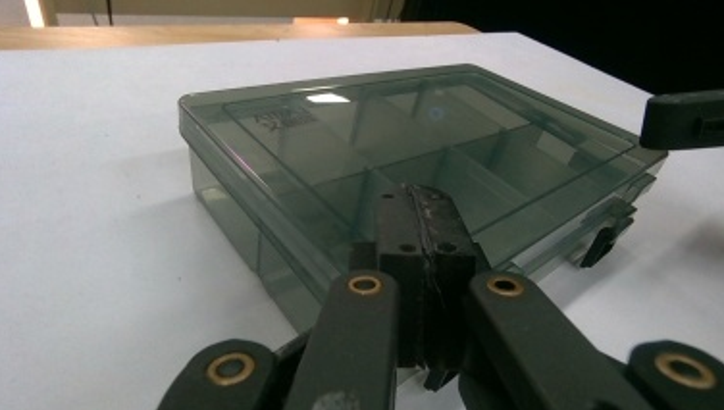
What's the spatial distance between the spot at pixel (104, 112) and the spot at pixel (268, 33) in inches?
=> About 10.1 inches.
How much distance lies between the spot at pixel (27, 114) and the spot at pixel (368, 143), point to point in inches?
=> Roughly 7.0 inches.
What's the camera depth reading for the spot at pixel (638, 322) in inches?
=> Around 7.5 inches.
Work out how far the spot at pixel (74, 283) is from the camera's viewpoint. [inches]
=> About 5.8 inches from the camera.
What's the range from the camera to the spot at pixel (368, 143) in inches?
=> 7.4 inches from the camera.
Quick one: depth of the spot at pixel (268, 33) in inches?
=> It's about 17.7 inches away.
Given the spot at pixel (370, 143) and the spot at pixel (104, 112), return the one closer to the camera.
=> The spot at pixel (370, 143) is closer to the camera.
